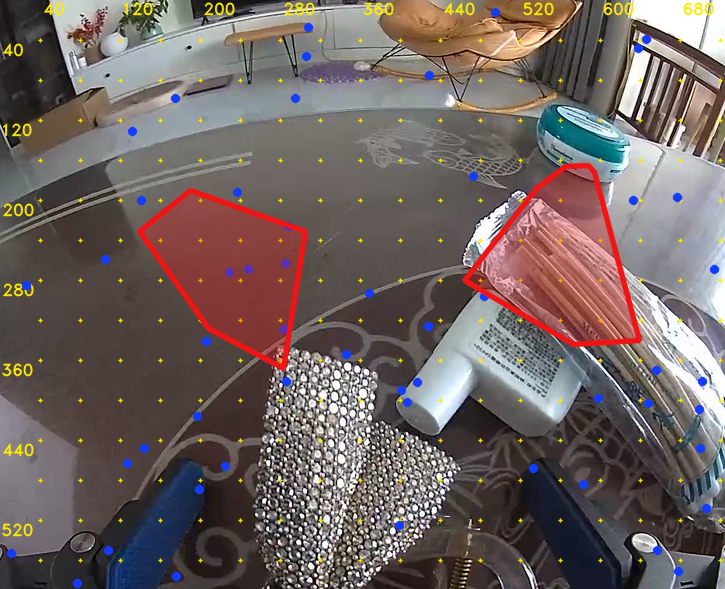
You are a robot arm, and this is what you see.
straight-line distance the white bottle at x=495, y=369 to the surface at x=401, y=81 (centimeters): 216.1
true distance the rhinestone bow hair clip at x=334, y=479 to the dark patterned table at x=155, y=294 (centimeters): 14.3
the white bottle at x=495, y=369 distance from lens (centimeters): 11.4
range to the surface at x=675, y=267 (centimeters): 19.7
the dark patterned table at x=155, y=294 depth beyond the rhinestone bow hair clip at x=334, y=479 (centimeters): 9.9
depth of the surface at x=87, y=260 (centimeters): 19.2
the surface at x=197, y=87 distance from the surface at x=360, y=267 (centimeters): 250.4
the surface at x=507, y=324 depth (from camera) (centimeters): 12.7
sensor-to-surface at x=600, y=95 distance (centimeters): 190.4
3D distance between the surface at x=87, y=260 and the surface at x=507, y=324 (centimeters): 23.3
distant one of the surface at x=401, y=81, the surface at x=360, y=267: surface at x=401, y=81
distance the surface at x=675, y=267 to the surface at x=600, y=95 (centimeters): 254.6
